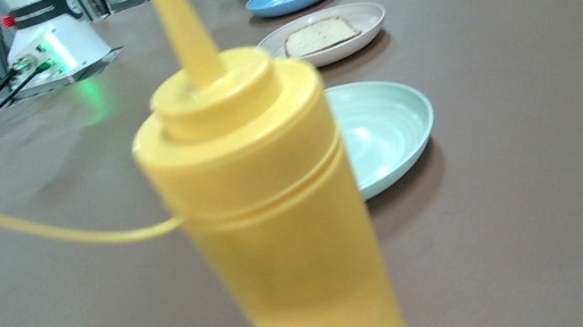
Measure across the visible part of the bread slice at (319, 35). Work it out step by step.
Actual size ≈ 10.3 cm
Endpoints: (286, 47), (352, 25)
Size in the image = √((352 − 286)² + (47 − 25)²) = 70 px
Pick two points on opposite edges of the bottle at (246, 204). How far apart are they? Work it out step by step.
Actual size ≈ 5.5 cm
Endpoints: (193, 240), (341, 141)
Size in the image = √((341 − 193)² + (240 − 141)²) = 178 px
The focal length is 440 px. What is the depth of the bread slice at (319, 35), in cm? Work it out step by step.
Distance from the camera = focal length × actual size / size in the image = 440 × 10.3 / 70 = 64.7 cm
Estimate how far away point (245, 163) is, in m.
0.12
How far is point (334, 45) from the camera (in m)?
0.60
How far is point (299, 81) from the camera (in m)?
0.13
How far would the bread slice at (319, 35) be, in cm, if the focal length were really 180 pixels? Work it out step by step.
Distance from the camera = focal length × actual size / size in the image = 180 × 10.3 / 70 = 26.5 cm
